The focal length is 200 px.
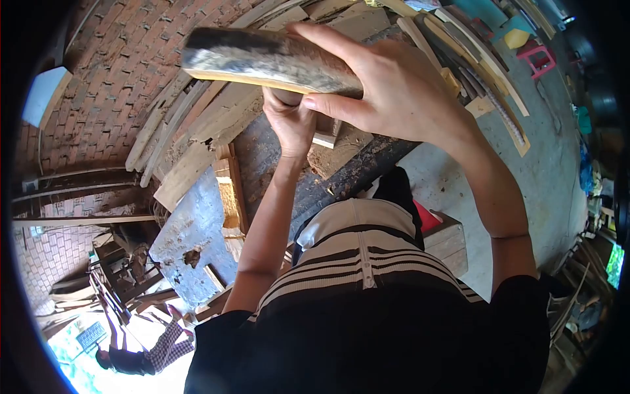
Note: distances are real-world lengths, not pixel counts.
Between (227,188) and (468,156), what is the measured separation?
668mm

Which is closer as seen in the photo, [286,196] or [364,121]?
[364,121]

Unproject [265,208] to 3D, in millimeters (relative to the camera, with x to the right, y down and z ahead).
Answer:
(-85, 14, 300)

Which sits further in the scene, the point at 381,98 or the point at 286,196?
the point at 286,196

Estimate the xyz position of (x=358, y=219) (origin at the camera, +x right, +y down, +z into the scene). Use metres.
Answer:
(0.070, 0.039, 0.371)

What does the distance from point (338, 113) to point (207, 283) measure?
900 millimetres

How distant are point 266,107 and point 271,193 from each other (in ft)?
0.415

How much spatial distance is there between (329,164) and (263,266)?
270 millimetres

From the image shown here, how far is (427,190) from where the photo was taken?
48.28 inches

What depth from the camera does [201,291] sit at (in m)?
0.748

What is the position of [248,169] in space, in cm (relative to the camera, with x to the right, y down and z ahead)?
(-23.9, -9.8, 63.4)

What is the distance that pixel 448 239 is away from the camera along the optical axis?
0.728 meters

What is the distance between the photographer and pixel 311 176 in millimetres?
618

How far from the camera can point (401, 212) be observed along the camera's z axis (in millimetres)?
408

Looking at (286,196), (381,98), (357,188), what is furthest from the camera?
(357,188)

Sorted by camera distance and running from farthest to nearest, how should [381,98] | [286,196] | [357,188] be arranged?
[357,188], [286,196], [381,98]

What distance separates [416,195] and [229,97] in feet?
4.130

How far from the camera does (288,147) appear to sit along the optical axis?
27.1 centimetres

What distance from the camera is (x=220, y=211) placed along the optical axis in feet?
2.194

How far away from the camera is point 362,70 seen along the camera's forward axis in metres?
0.123

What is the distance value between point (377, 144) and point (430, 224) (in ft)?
1.679

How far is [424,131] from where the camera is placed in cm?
13.3
